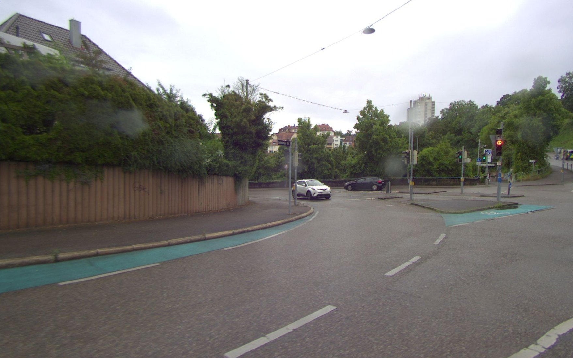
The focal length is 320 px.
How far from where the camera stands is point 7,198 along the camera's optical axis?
7850 millimetres

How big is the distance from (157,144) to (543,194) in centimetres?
2160

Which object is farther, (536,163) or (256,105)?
(536,163)

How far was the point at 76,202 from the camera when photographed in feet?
29.6

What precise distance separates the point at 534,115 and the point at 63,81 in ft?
152

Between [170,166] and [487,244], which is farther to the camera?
[170,166]

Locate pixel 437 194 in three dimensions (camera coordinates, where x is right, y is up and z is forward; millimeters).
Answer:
(10578, -1044, 22319)

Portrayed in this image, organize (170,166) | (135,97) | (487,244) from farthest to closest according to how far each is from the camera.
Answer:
1. (170,166)
2. (135,97)
3. (487,244)

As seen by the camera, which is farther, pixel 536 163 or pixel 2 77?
pixel 536 163

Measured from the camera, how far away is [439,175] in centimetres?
3513

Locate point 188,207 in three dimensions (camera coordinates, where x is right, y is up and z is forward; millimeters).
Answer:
(-3906, -1080, 12927)

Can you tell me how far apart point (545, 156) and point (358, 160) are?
2314cm

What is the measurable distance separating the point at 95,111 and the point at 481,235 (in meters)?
10.6

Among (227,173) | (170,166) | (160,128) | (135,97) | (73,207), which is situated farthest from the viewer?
(227,173)

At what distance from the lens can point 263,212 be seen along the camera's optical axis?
1363 centimetres

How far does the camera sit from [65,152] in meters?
8.53

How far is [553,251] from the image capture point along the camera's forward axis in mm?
6132

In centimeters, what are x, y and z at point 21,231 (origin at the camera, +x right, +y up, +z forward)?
(-627, -120, 781)

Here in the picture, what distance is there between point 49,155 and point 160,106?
365 centimetres

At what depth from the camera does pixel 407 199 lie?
1983 centimetres

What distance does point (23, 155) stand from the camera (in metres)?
7.82

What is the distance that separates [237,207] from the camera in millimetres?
15965

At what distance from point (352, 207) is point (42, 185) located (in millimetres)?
12698
